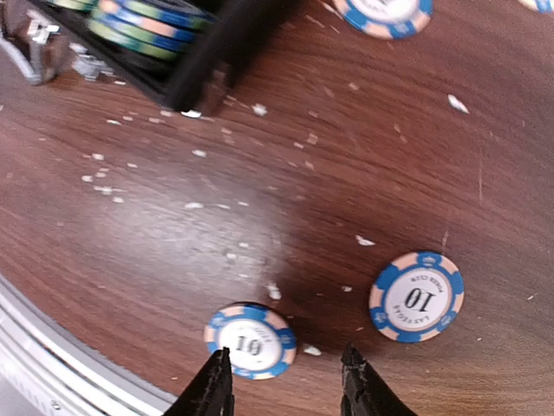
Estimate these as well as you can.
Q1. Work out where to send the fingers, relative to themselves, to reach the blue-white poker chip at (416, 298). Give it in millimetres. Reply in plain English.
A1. Reaching the blue-white poker chip at (416, 298) means the fingers travel 52 mm right, 12 mm up and 18 mm forward.

